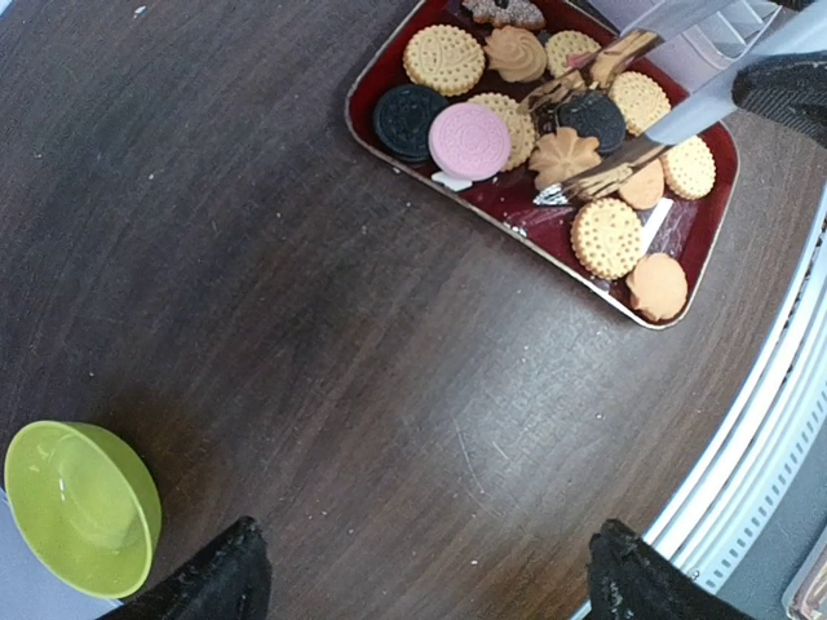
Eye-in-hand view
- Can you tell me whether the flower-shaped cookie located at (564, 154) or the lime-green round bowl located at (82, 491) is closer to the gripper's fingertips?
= flower-shaped cookie
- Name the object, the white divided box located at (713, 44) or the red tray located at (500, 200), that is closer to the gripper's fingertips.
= red tray
